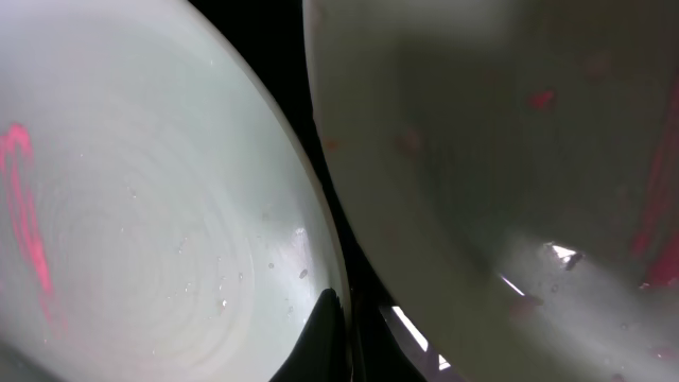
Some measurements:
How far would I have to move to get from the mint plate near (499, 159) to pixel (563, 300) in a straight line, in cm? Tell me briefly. Between the mint plate near (499, 159) and pixel (563, 300), the distance is 4.0 cm.
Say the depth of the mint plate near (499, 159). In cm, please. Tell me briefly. The z-distance from the camera to the mint plate near (499, 159) is 7.9 cm.
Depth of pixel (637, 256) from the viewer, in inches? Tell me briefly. Along the camera's viewing axis, pixel (637, 256) is 3.1 in out.
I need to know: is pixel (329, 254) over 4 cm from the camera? yes
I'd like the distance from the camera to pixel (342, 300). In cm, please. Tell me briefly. The depth of pixel (342, 300) is 9.3 cm.
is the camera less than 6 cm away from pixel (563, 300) no
